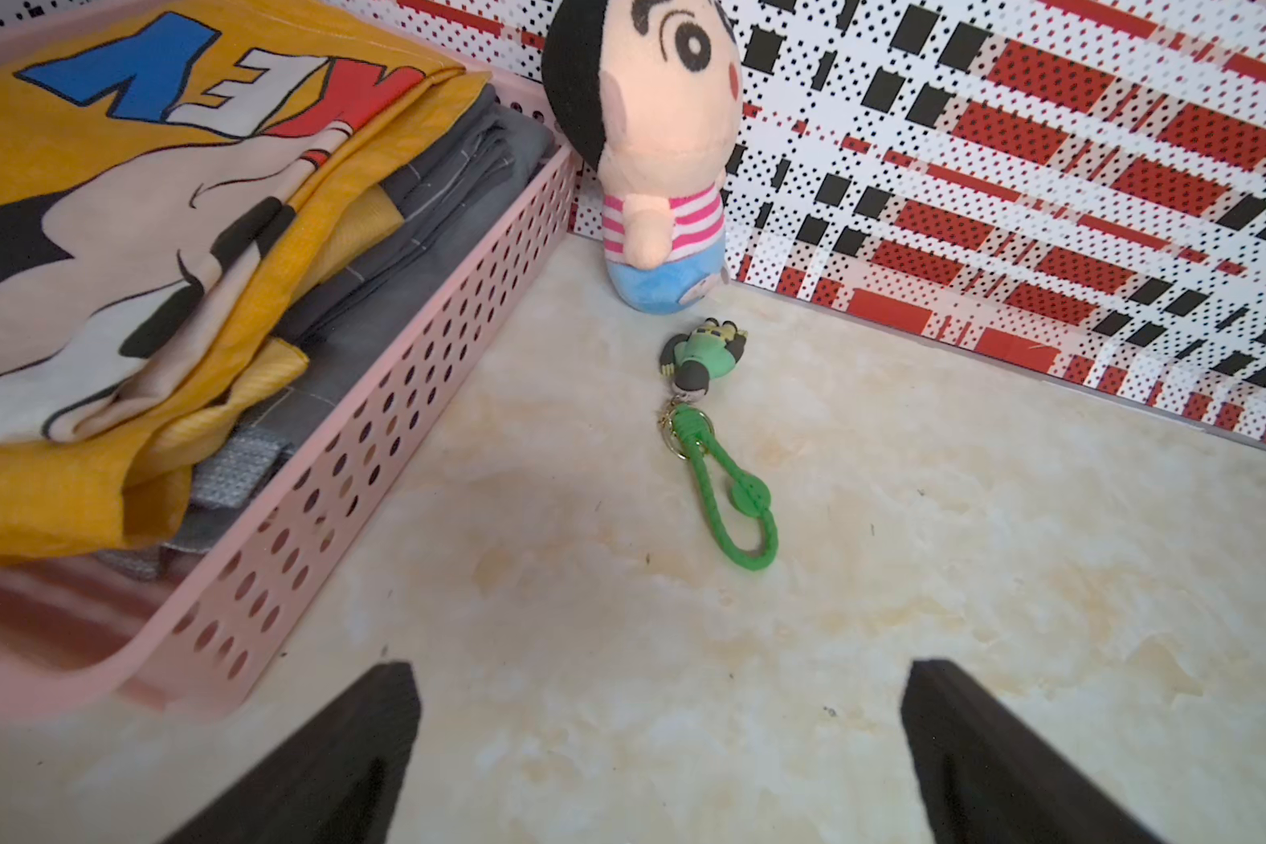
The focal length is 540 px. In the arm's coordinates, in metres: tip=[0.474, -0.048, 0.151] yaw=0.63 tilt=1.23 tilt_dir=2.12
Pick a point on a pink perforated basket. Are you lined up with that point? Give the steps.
Pink perforated basket: pixel (346, 491)
Going straight down, the gripper lands at: (569, 806)
Gap right in the picture ≈ -0.101 m
Gap up in the picture ≈ 0.085 m
Picture right, in the arm's axes = (cos(yaw), sin(yaw)) = (cos(0.63), sin(0.63)) = (0.808, 0.589)
Picture up, in the arm's axes = (-sin(yaw), cos(yaw)) = (-0.589, 0.808)
Move = gap right · picture right + gap up · picture up = -0.101 · (0.808, 0.589) + 0.085 · (-0.589, 0.808) = (-0.132, 0.009) m
Goal = tip + move = (0.474, -0.048) + (-0.132, 0.009) = (0.342, -0.039) m
Distance to move = √((-0.132)² + 0.009²) = 0.132 m
Lined up (within 0.02 m)? 0.132 ≥ 0.02, so no
